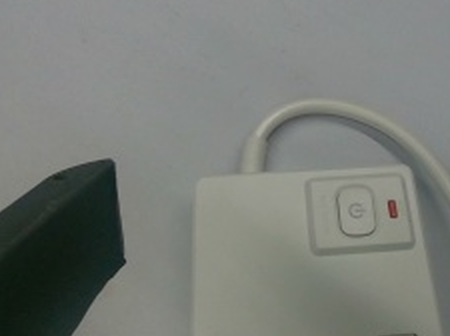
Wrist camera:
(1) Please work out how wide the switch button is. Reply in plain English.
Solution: I'd put it at 13 millimetres.
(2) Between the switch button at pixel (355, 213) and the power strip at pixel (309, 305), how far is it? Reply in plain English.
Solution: My estimate is 36 millimetres.
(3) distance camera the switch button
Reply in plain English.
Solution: 159 millimetres from the camera.
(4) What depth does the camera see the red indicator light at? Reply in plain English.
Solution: Approximately 161 millimetres.
